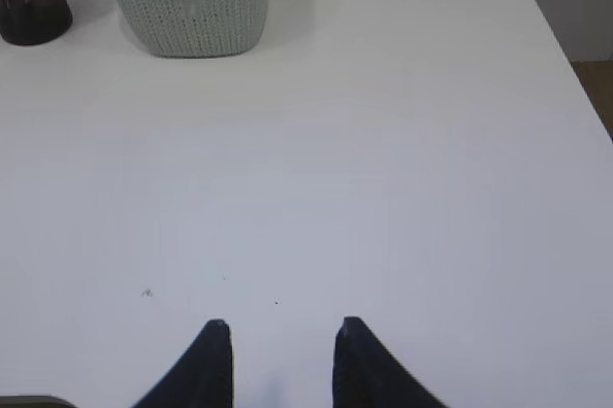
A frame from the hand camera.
- How should I move — left/right, up/down — so the gripper aims at the basket located at (191, 26)?
- Left 3.0 in / up 1.9 in.
- How far forward along the gripper's pointing direction does the basket located at (191, 26) sit relative to the gripper's fingertips?
- Around 16.6 in.
